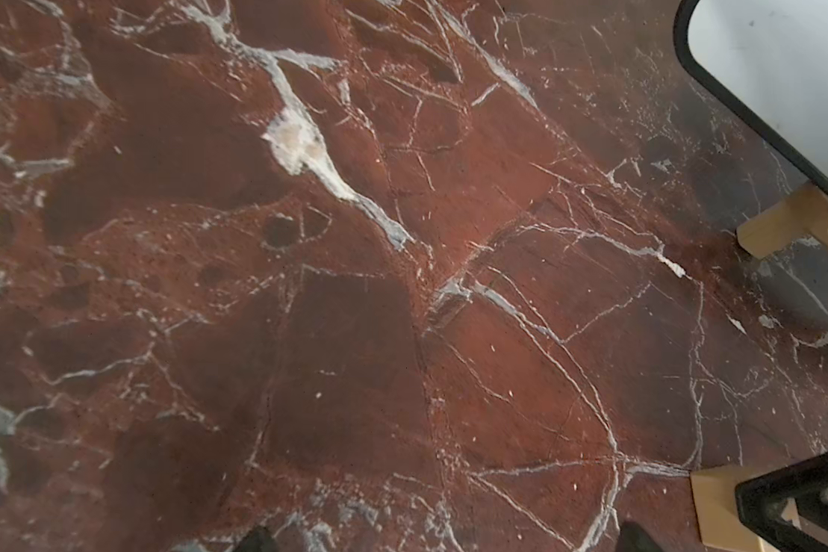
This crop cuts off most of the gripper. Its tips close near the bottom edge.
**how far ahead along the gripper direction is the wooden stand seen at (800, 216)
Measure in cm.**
around 18.0 cm

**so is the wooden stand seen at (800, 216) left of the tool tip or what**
no

